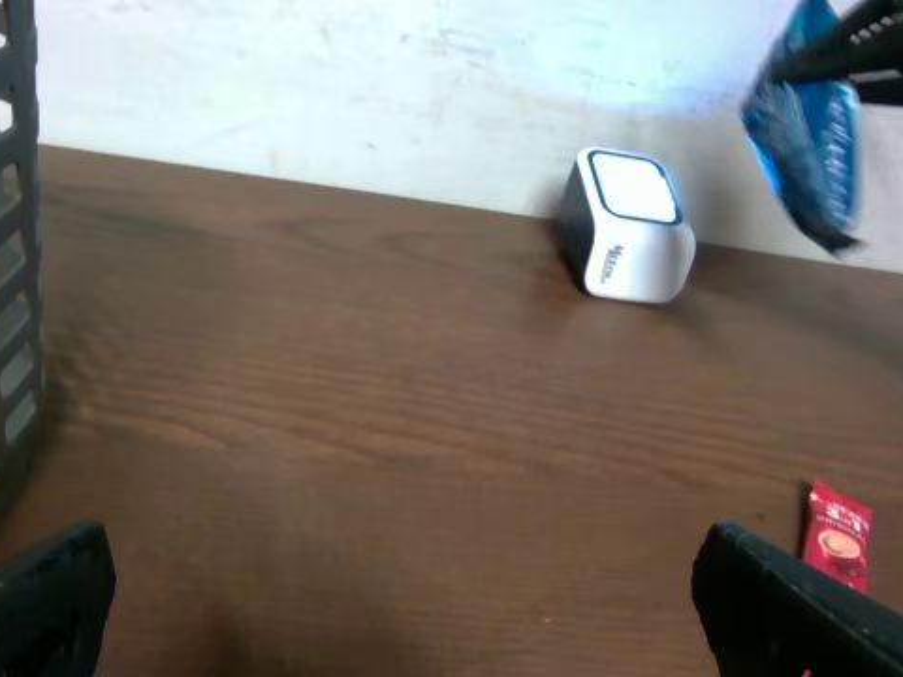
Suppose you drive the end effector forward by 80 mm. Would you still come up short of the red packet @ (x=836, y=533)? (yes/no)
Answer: yes
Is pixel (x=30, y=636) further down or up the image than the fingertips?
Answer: down
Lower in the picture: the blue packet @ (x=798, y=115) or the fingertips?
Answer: the fingertips
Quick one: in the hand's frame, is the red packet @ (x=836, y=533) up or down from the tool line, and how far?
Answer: down: 16.6 cm
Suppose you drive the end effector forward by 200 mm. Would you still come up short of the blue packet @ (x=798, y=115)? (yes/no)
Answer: yes
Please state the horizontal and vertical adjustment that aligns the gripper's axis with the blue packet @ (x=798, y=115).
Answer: right: 22.5 cm, then up: 3.6 cm
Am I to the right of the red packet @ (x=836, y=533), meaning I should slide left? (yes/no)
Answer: no
